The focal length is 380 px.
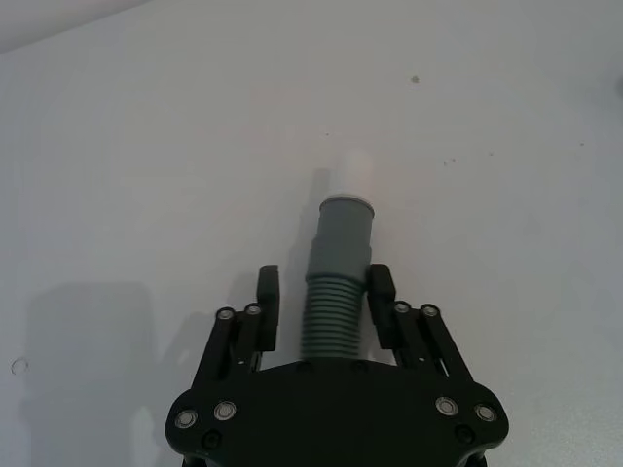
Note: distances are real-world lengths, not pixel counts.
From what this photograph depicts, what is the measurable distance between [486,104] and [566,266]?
0.11m

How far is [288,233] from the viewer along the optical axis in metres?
0.21

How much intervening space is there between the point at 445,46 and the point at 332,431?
0.27 metres

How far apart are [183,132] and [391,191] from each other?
0.14 meters

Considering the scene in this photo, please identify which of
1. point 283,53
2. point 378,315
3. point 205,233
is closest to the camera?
point 378,315

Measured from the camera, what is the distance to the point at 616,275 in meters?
0.18

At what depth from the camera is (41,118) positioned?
0.26m

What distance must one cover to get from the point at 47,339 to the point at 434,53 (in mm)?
288

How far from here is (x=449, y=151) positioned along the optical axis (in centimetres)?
22.4

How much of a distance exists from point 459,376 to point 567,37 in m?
0.26

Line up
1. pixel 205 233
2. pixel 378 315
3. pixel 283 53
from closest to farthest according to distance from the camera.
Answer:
pixel 378 315, pixel 205 233, pixel 283 53

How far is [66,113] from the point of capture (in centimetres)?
25.5

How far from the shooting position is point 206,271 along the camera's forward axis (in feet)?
0.66

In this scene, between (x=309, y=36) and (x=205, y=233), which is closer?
(x=205, y=233)

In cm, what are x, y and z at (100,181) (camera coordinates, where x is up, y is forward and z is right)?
(3.2, 22.7, -12.5)

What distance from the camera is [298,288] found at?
7.61 inches

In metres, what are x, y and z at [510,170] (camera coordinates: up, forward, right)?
(0.036, 0.215, 0.113)

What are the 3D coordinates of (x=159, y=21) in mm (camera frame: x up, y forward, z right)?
(169, 300, -120)

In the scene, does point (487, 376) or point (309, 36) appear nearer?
point (487, 376)

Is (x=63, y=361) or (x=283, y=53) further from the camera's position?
(x=283, y=53)

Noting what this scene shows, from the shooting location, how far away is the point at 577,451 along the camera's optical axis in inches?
6.10

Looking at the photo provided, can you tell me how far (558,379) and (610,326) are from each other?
37mm

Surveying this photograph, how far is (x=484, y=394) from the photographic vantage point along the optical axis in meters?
0.10
